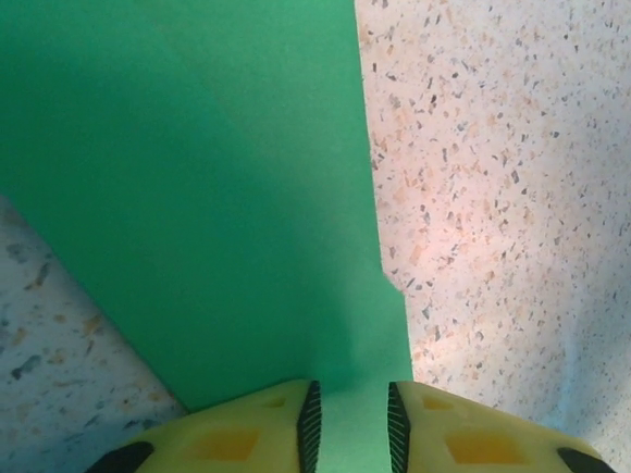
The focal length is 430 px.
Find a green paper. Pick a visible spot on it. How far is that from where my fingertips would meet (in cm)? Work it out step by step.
Where the fingertips would meet: pixel (353, 400), depth ≈ 9.3 cm
Green paper: pixel (185, 148), depth ≈ 6.7 cm
Ahead = object depth - fingertip depth = 6.7 - 9.3 = -2.6 cm
Right of the fingertips ≈ -2.7 cm
Down from the fingertips ≈ -5.0 cm
Distance = √(ahead² + right² + down²) = √((-2.6)² + (-2.7)² + (-5.0)²) = 6.2 cm
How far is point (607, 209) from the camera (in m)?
0.183
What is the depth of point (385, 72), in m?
0.096
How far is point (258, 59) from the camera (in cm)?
7.3
